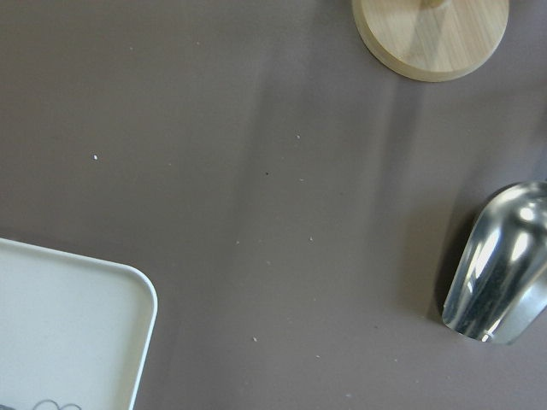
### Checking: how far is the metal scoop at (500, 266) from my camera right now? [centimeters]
33.7 centimeters

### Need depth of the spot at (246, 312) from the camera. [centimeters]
34.3 centimeters

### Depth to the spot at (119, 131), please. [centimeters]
34.6 centimeters

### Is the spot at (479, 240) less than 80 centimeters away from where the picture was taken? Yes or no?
yes

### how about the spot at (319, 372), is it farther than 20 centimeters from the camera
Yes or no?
yes

